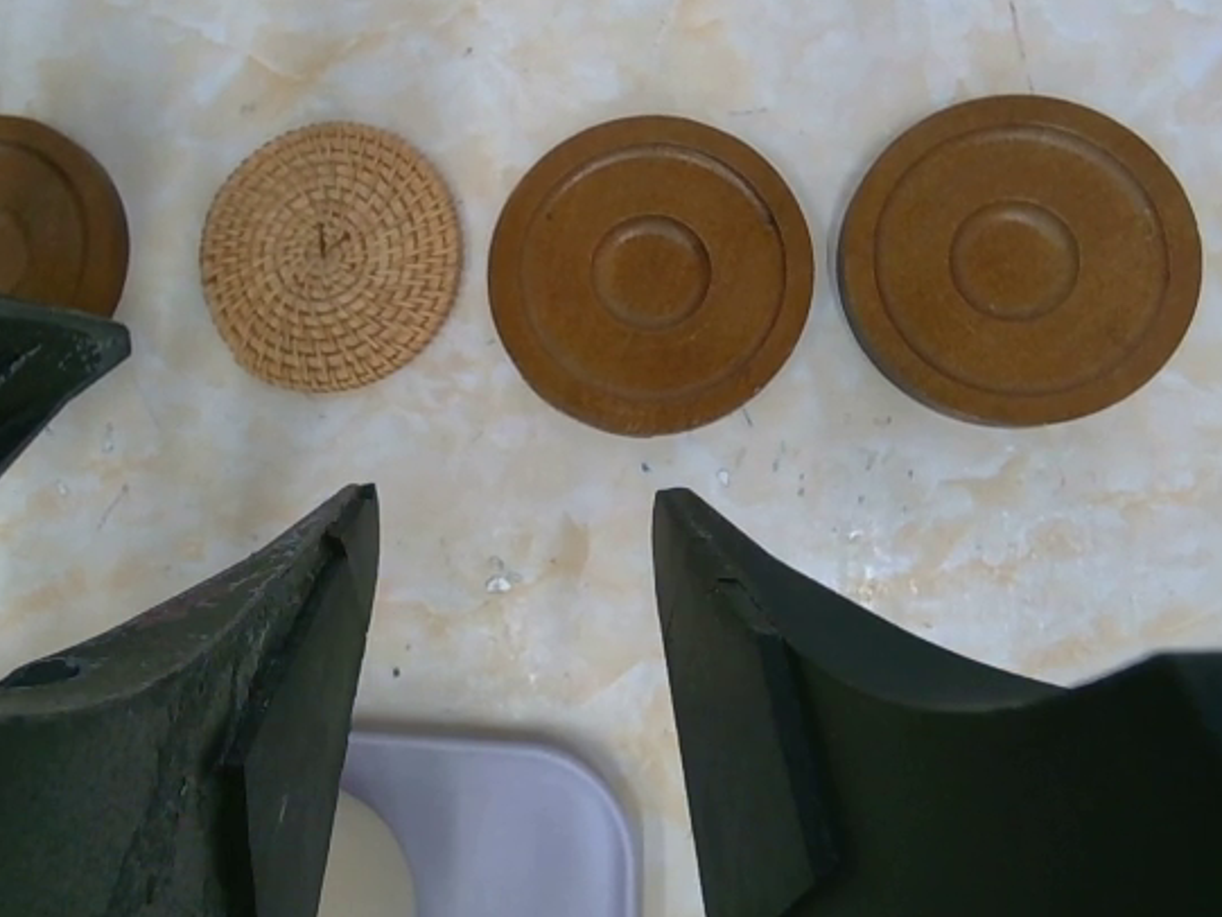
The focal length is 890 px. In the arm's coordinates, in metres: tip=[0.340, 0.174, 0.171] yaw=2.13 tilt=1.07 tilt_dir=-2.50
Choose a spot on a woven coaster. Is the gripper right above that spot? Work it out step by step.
Woven coaster: at (335, 233)
Where the gripper would land: (586, 531)
Offset right in the picture: about -0.089 m
Offset up in the picture: about 0.104 m
Picture right, in the arm's axes = (cos(yaw), sin(yaw)) = (cos(2.13), sin(2.13)) = (-0.531, 0.848)
Picture up, in the arm's axes = (-sin(yaw), cos(yaw)) = (-0.848, -0.531)
Move = offset right * picture right + offset up * picture up = -0.089 * (-0.531, 0.848) + 0.104 * (-0.848, -0.531) = (-0.041, -0.131) m
Goal = tip + move = (0.340, 0.174) + (-0.041, -0.131) = (0.299, 0.043) m
Length of the move = sqrt((-0.041)^2 + (-0.131)^2) = 0.137 m
Lined up (within 0.02 m)? 0.137 >= 0.02, so no
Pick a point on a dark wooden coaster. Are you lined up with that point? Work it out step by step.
Dark wooden coaster: at (1022, 242)
Where the gripper would land: (586, 531)
Offset right in the picture: about 0.143 m
Offset up in the picture: about 0.093 m
Picture right, in the arm's axes = (cos(yaw), sin(yaw)) = (cos(2.13), sin(2.13)) = (-0.531, 0.848)
Picture up, in the arm's axes = (-sin(yaw), cos(yaw)) = (-0.848, -0.531)
Move = offset right * picture right + offset up * picture up = 0.143 * (-0.531, 0.848) + 0.093 * (-0.848, -0.531) = (-0.155, 0.072) m
Goal = tip + move = (0.340, 0.174) + (-0.155, 0.072) = (0.185, 0.246) m
Length of the move = sqrt((-0.155)^2 + 0.072^2) = 0.171 m
Lined up (within 0.02 m)? 0.171 >= 0.02, so no
